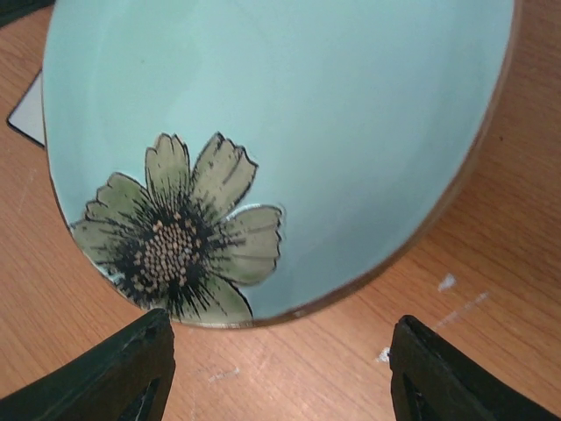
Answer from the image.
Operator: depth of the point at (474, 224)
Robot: 13.6 cm
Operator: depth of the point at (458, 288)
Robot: 13.7 cm
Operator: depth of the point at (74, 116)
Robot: 17.0 cm
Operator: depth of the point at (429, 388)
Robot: 7.1 cm
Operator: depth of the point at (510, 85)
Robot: 13.5 cm
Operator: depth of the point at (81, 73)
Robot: 17.2 cm
